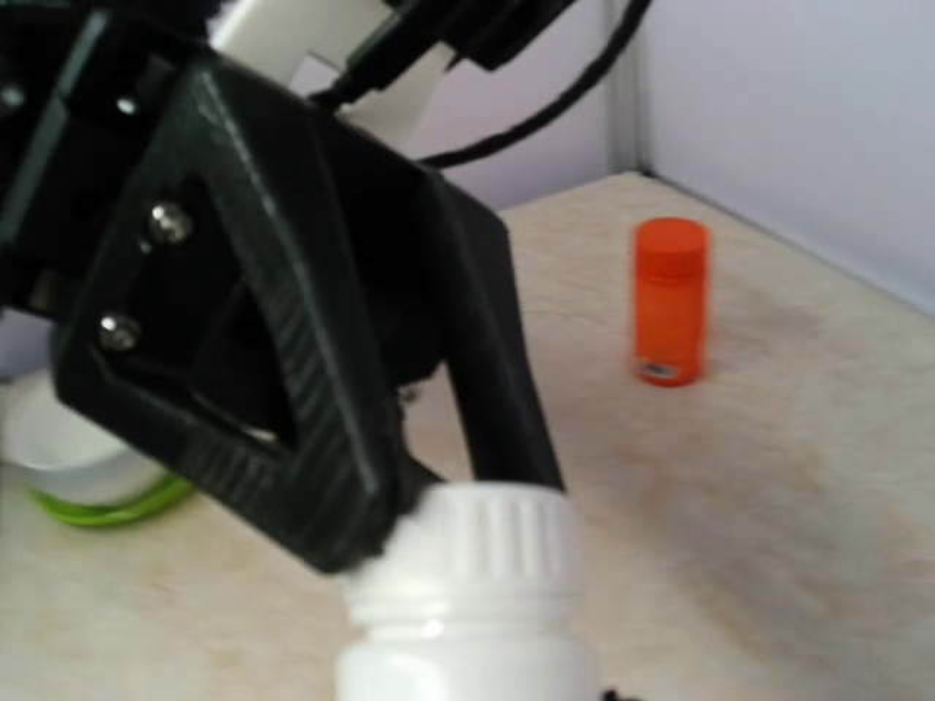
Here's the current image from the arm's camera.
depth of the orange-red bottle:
0.47 m
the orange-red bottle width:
0.05 m
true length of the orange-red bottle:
0.12 m
